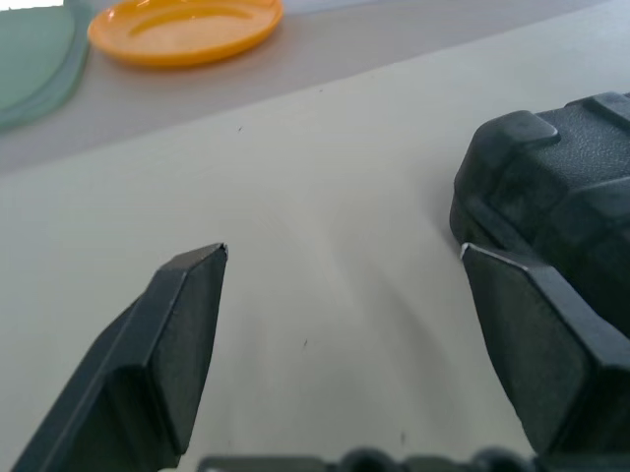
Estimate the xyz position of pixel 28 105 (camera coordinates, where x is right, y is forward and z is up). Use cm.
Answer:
(-23.9, 32.1, 11.0)

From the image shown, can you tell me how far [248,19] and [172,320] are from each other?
1.405ft

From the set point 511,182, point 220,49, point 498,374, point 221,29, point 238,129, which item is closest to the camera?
point 498,374

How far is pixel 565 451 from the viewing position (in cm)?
6.6

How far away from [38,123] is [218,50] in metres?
0.159

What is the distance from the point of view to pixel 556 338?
65mm

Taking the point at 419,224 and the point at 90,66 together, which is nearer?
the point at 419,224

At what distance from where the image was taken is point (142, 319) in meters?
0.065

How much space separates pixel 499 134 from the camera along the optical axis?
6.87 inches

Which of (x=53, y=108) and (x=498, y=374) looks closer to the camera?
(x=498, y=374)

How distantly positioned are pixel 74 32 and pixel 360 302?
0.459 metres

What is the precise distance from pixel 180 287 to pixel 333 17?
43.4 centimetres

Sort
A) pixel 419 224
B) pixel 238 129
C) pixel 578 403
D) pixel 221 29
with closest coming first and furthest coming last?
pixel 578 403 → pixel 419 224 → pixel 238 129 → pixel 221 29

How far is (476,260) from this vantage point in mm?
98

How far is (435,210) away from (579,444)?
160mm

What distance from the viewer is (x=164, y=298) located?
2.72 inches

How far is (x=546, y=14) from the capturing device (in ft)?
1.368

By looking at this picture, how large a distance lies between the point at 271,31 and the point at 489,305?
37.8cm

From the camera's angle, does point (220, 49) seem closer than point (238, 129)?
No

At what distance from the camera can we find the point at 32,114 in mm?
313

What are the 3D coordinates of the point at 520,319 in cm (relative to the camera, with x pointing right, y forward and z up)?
(4.1, 7.6, -1.6)

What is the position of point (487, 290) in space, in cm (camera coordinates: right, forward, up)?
(4.1, 9.2, -1.3)

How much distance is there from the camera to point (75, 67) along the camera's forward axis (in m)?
0.371
